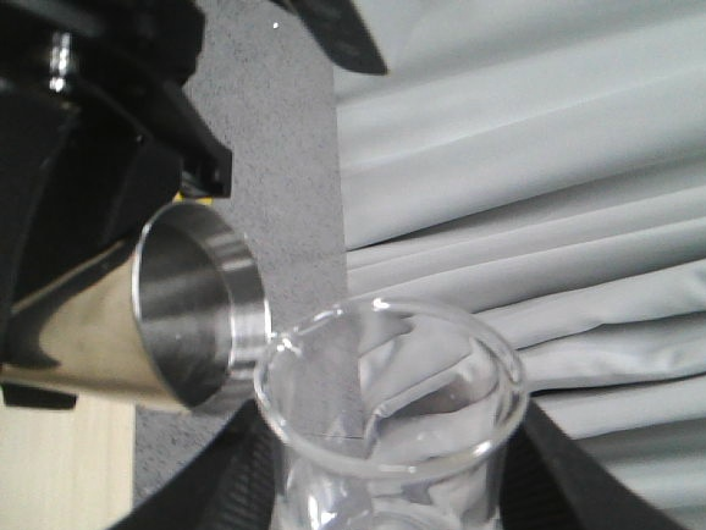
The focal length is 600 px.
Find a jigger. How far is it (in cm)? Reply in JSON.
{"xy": [159, 323], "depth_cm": 13.2}
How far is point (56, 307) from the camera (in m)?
0.12
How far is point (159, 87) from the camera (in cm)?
15.3
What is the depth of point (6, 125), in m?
0.12
